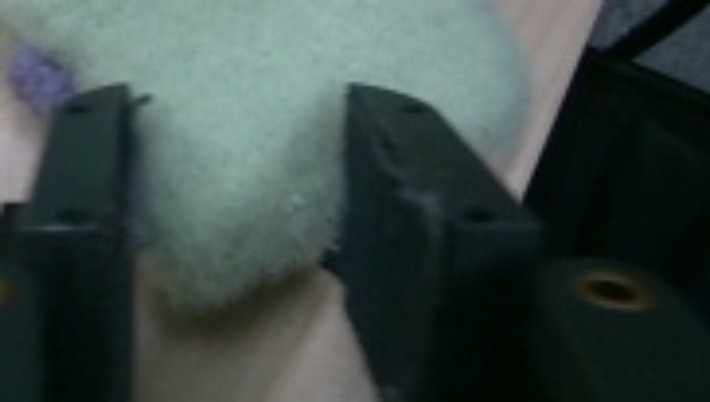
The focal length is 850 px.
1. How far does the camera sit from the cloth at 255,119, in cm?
9.7 centimetres
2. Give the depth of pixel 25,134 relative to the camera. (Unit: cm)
11.5 centimetres
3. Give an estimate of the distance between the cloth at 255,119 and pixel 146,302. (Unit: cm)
3.3 centimetres
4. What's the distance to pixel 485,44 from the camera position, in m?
0.109 metres
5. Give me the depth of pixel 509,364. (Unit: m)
0.078 metres
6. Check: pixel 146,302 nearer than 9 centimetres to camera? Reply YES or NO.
NO
